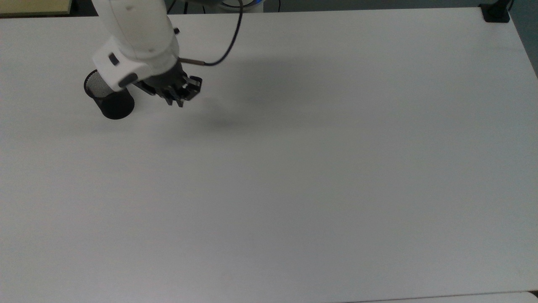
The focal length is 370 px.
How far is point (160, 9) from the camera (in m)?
0.489
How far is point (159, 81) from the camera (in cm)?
62.2
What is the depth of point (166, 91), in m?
0.738
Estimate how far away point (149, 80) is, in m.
0.622
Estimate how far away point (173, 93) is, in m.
0.704
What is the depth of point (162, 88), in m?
0.644
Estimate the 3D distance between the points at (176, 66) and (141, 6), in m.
0.170
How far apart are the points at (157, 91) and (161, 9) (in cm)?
23.5
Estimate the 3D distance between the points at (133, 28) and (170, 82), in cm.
16.3
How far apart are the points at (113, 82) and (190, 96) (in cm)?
17.7
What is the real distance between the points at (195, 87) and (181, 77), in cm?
3.8
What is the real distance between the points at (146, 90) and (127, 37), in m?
0.234
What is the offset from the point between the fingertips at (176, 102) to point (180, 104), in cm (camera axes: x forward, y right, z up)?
-1.5, 1.2, -0.8
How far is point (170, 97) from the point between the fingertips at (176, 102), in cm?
2.4
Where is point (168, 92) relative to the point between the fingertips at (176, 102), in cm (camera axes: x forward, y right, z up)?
-3.2, -0.7, 1.4
